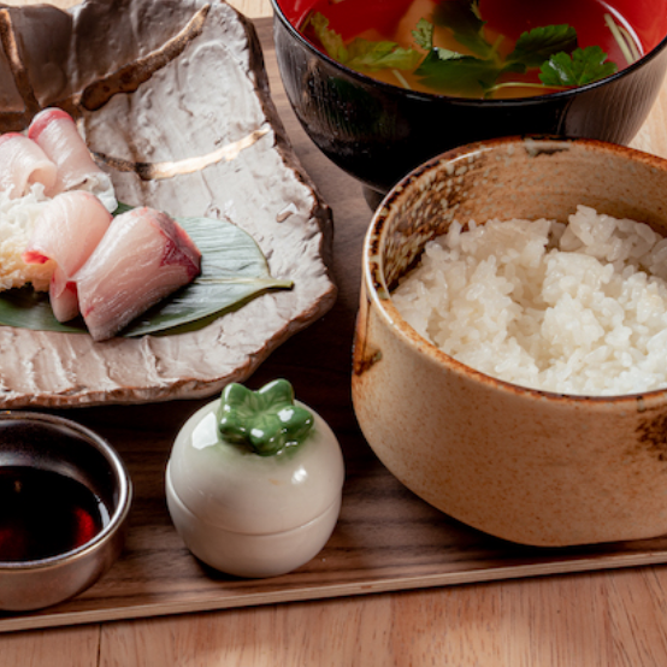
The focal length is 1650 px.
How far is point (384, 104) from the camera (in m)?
0.586
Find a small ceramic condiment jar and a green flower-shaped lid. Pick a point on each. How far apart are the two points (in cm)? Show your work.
Small ceramic condiment jar: pixel (255, 480), depth ≈ 52.2 cm
Green flower-shaped lid: pixel (264, 418), depth ≈ 52.8 cm
Difference across the image ≈ 1.9 cm
Depth difference = 52.8 - 52.2 = 0.6 cm
Distance = sqrt(difference across the image^2 + depth difference^2) = sqrt(1.9^2 + 0.6^2) = 2.0 cm
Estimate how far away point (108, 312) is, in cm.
63.3
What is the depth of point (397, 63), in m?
0.639
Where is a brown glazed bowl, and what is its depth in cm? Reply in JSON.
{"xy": [13, 452], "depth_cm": 56.4}
